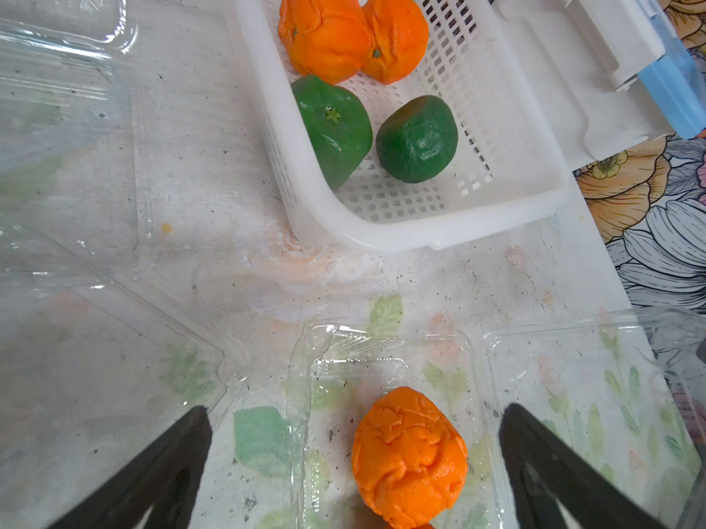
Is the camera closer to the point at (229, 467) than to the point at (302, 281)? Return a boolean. true
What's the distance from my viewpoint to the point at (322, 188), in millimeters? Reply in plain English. The distance from the camera to the point at (322, 188) is 122 mm.
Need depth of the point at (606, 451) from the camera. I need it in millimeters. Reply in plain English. Along the camera's viewing axis, the point at (606, 451) is 329 mm out.
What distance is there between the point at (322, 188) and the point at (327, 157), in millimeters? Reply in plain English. The point at (327, 157) lies at a distance from the point at (322, 188) of about 89 mm.
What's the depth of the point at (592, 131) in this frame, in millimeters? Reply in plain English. The point at (592, 131) has a depth from the camera of 295 mm.
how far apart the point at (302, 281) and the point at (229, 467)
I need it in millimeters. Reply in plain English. Taking depth into account, the point at (302, 281) and the point at (229, 467) are 108 mm apart.
